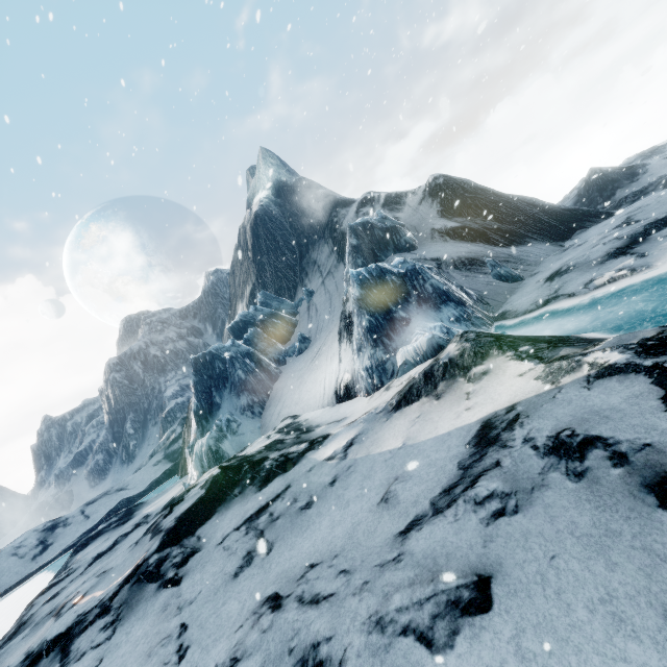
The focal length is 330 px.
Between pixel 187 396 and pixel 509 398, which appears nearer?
pixel 509 398

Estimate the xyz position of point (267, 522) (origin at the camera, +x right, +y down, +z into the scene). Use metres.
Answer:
(-1.57, 4.48, 7.90)

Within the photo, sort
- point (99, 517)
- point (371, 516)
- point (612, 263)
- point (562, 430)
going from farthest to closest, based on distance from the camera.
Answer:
point (99, 517) > point (612, 263) > point (371, 516) > point (562, 430)

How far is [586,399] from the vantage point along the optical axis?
4.67 meters

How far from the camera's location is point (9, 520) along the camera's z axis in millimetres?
67375

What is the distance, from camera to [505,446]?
495 cm

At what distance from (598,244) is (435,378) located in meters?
11.6

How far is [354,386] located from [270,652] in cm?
1241

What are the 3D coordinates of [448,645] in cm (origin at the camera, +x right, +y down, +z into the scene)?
(104, 282, 301)

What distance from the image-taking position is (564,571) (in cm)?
303

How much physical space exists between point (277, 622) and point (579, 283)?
45.8ft

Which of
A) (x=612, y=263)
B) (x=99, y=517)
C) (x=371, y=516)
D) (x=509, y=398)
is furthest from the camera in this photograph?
(x=99, y=517)

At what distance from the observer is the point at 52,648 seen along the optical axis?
7590 millimetres

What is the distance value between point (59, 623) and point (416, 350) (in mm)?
13025

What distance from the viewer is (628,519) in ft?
10.0

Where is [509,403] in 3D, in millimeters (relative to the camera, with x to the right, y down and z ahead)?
(3248, 1301, 6168)

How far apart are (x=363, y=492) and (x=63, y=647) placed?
25.0 feet

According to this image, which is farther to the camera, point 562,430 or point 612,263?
point 612,263

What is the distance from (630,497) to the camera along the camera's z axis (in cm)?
321

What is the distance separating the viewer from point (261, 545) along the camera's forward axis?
7152mm

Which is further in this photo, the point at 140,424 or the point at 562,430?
the point at 140,424

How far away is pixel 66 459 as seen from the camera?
2940 inches

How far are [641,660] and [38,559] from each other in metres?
41.6
